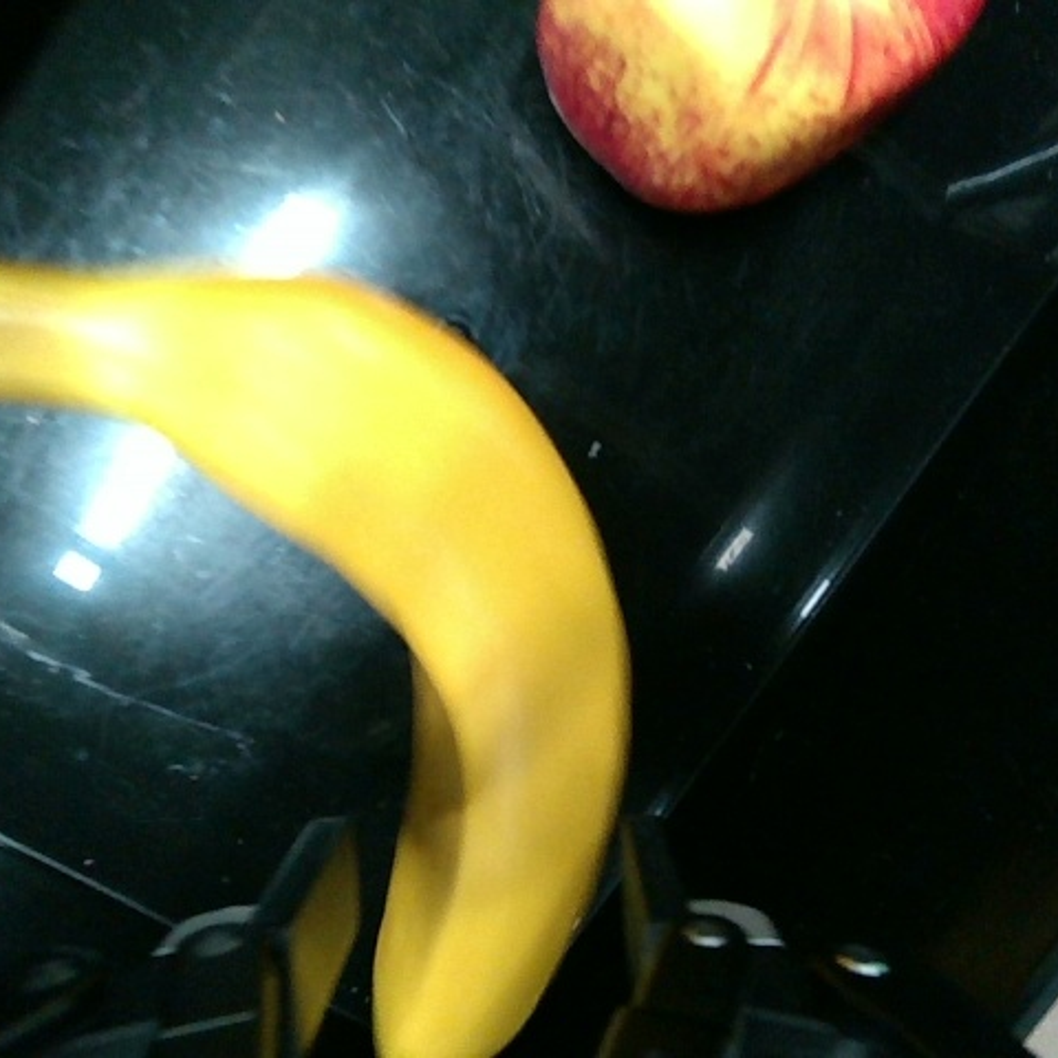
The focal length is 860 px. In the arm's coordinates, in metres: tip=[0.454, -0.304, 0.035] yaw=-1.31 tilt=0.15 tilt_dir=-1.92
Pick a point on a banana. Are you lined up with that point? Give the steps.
Banana: pixel (426, 640)
Where the gripper would land: (488, 861)
Offset right in the picture ≈ -0.009 m
Offset up in the picture ≈ 0.050 m
Picture right, in the arm's axes = (cos(yaw), sin(yaw)) = (cos(-1.31), sin(-1.31)) = (0.258, -0.966)
Picture up, in the arm's axes = (-sin(yaw), cos(yaw)) = (0.966, 0.258)
Move = offset right × picture right + offset up × picture up = -0.009 × (0.258, -0.966) + 0.050 × (0.966, 0.258) = (0.046, 0.022) m
New position = tip + move = (0.454, -0.304) + (0.046, 0.022) = (0.500, -0.282) m
Length of the move = √(0.046² + 0.022²) = 0.051 m
Lined up (within 0.02 m)? 0.051 ≥ 0.02, so no
